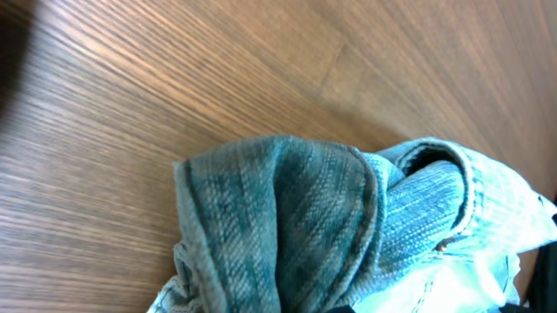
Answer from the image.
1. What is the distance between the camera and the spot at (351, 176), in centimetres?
11.1 cm
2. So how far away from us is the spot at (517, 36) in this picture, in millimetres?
359 mm
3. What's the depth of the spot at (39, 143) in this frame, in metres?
0.113 m
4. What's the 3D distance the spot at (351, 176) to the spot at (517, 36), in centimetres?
40.5 cm
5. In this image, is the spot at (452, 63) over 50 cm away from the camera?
No
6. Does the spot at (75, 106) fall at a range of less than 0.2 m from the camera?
Yes
